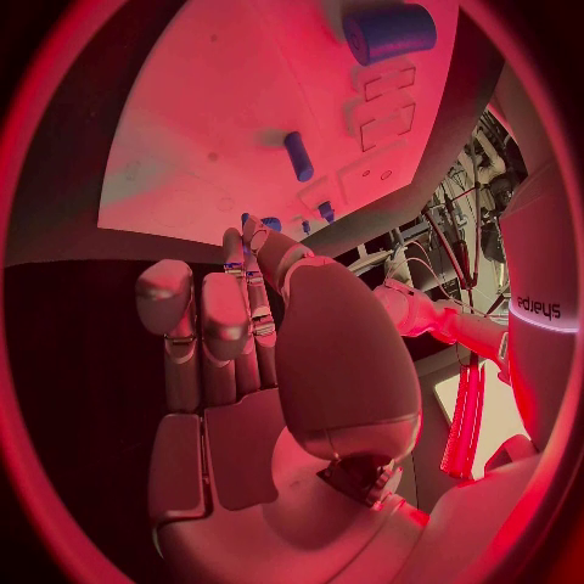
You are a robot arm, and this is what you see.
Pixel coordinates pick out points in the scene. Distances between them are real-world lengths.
The distance from point [173, 156] to point [330, 112] is 0.147 metres.
The straight-line distance between point [303, 207] and point [164, 190] is 0.210 metres.
Looking at point [303, 207] and point [162, 192], what sits nearer the lens is point [162, 192].
Point [404, 200] sits 0.363 metres from the camera.
